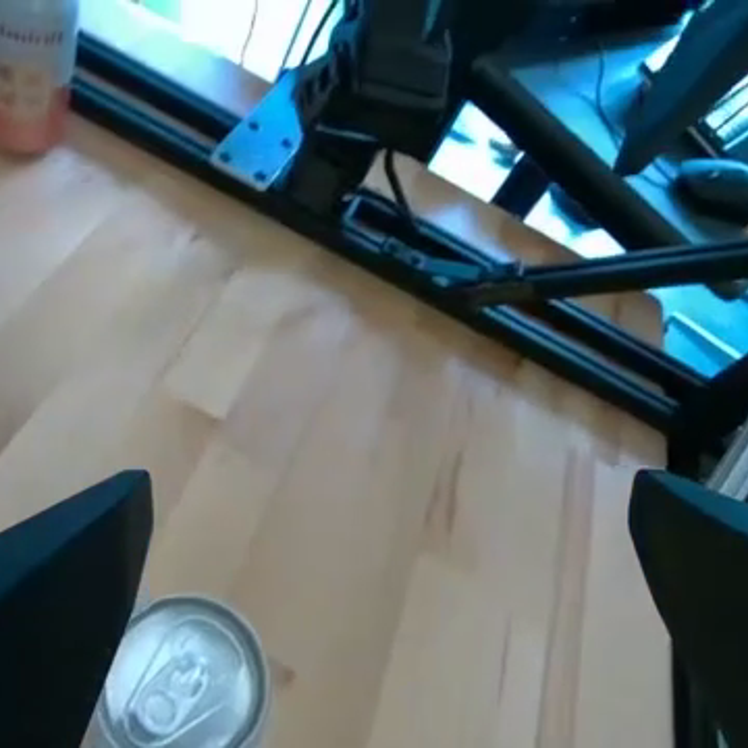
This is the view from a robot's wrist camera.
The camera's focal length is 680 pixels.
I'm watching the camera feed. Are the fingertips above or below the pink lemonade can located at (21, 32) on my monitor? In the photo, the fingertips are below the pink lemonade can located at (21, 32).
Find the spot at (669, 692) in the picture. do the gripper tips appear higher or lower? In the picture, the gripper tips appear higher than the spot at (669, 692).
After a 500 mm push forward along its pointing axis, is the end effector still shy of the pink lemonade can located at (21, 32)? no
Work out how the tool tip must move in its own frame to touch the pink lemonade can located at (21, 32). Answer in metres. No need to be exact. Move the gripper 0.19 m to the left, 0.12 m up and 0.35 m forward.
